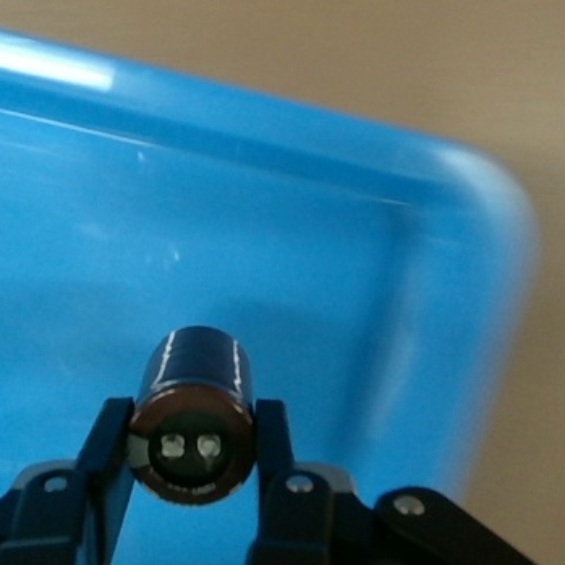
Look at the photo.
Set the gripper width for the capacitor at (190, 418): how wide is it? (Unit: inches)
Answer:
About 1.1 inches.
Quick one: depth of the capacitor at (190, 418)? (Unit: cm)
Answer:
About 14.0 centimeters.
